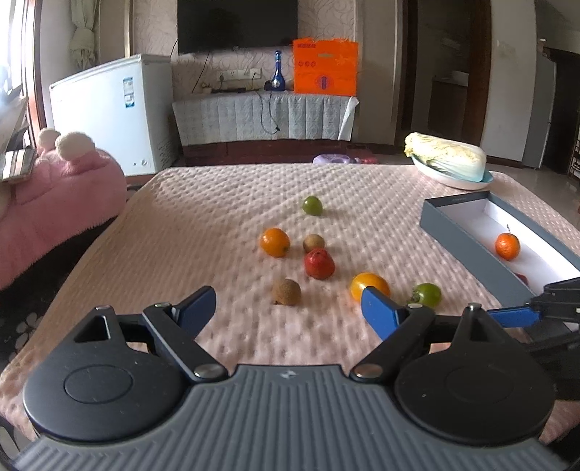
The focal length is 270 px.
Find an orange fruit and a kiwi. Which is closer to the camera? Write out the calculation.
Orange fruit: pixel (274, 241), depth: about 29.9 cm
Kiwi: pixel (286, 293), depth: about 23.9 cm
Depths: 23.9 < 29.9
Closer: kiwi
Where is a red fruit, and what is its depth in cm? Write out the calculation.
Position in the image: (319, 263)
Edges: (310, 252), (327, 278)
Size in pixels = sqrt((327 - 310)^2 + (278 - 252)^2) = 31 px
Real size: about 3.2 cm
Depth = focal length * real size / size in pixels = 270 * 3.2 / 31 = 27.9 cm
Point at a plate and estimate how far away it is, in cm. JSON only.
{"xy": [439, 177], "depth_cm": 47.2}
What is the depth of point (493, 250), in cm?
30.1
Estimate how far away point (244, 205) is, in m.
0.41
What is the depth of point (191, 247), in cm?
31.7
